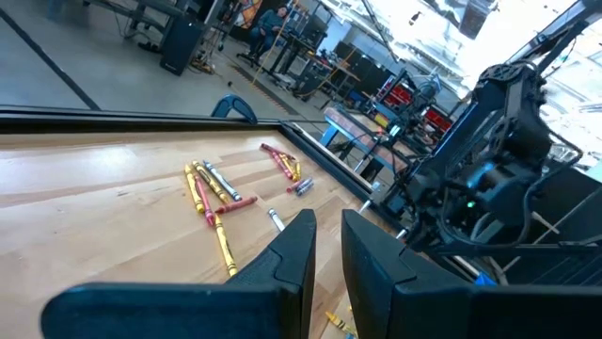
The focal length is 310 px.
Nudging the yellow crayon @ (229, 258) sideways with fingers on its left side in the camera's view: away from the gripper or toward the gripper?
toward the gripper
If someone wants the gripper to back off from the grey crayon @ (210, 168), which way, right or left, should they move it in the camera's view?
right
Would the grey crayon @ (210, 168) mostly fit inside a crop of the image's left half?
yes
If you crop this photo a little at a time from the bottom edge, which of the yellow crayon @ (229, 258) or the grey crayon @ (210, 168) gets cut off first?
the yellow crayon
